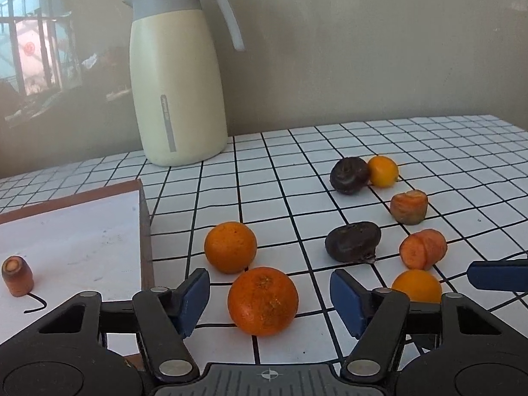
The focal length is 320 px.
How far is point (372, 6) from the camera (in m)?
0.496
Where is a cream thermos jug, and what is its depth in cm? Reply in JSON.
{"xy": [173, 61], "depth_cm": 38.2}
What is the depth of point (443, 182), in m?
0.337
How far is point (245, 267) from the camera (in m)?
0.238
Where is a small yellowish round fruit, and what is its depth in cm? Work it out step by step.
Location: (383, 170)
Edge pixels: (381, 155), (385, 187)
Apparent size = sqrt((385 - 381)**2 + (187 - 155)**2) = 32 px
True size ~ 3.4 cm
Depth = focal length * true size / apparent size = 320 * 3.4 / 32 = 34.0 cm
